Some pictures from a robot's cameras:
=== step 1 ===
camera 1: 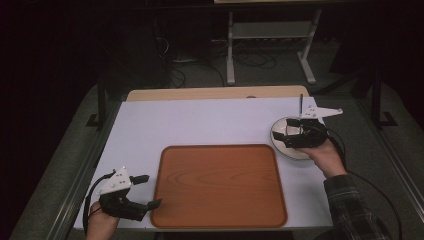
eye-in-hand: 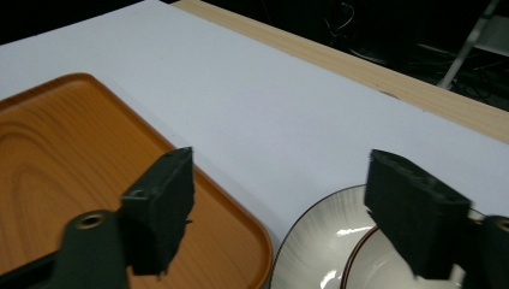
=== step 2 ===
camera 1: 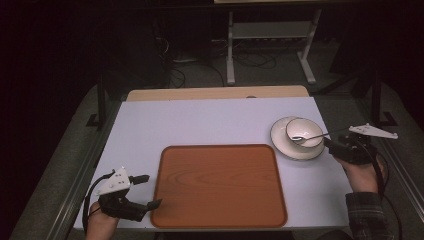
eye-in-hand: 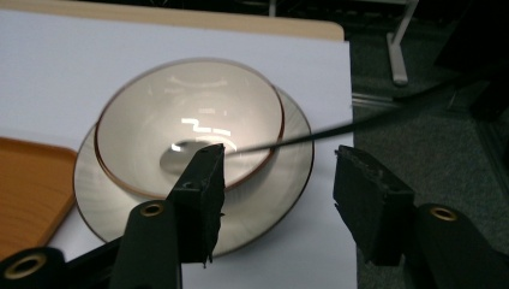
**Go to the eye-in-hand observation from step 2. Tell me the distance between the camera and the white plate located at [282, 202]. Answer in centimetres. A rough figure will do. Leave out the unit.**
18

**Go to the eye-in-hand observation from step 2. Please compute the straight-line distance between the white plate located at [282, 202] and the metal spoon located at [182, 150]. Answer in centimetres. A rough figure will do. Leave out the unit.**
9

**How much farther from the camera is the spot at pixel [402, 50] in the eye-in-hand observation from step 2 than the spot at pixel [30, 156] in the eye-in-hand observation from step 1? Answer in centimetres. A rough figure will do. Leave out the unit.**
128

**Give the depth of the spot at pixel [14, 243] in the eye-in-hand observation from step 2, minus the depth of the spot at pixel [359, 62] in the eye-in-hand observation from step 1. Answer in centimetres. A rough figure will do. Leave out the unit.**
-25

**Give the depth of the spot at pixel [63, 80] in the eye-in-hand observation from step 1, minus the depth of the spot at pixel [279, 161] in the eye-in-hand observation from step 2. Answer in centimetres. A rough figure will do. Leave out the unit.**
16

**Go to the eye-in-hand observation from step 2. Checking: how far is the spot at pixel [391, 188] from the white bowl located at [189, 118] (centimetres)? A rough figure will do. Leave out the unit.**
17

